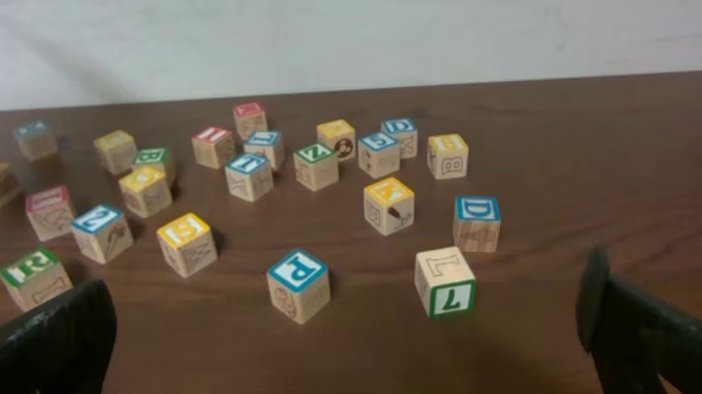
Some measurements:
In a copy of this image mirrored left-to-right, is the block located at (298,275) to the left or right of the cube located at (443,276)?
right

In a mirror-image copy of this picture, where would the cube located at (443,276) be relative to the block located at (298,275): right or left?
left

